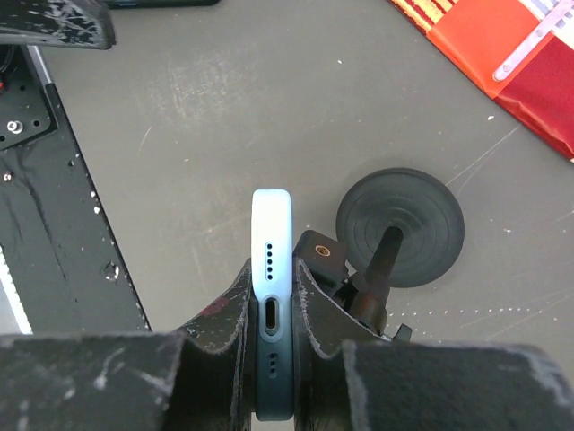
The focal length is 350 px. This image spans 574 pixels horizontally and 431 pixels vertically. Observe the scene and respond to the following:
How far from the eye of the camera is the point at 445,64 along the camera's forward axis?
349mm

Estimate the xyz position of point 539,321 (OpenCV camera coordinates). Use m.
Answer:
(0.250, 0.102, 0.344)

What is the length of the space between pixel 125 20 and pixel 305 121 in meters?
0.219

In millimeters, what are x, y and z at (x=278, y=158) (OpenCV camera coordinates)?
(-9, -61, 358)

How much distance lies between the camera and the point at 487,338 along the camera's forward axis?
13.66 inches

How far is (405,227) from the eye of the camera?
0.328 m

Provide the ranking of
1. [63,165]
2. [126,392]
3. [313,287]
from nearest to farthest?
[126,392] → [313,287] → [63,165]

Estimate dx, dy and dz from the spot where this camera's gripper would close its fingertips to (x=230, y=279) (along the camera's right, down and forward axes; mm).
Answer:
(-54, 43, 211)

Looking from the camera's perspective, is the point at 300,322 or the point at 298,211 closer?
the point at 300,322

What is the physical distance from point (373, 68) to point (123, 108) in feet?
0.859

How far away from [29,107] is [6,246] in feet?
0.484

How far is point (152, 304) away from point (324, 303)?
1.028 feet

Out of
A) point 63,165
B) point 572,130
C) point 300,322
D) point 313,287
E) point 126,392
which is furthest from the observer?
point 63,165

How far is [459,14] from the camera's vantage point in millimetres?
340

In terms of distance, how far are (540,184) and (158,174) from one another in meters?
0.385

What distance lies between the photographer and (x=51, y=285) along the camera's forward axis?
1.192 ft

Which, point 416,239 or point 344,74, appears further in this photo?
point 344,74

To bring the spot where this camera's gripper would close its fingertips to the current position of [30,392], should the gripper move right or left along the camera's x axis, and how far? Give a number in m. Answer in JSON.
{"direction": "left", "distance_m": 0.019}

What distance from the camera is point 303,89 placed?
35.6 centimetres

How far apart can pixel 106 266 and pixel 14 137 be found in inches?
6.46

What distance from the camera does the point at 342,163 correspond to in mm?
354

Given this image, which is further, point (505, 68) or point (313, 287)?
point (505, 68)

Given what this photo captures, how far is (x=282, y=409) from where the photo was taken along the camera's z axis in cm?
9.9

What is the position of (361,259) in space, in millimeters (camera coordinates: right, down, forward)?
(72, 39, 340)

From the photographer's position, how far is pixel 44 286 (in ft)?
1.193

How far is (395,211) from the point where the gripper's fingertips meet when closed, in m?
0.210

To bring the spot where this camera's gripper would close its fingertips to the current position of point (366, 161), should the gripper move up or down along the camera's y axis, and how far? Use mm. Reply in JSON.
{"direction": "up", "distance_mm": 78}
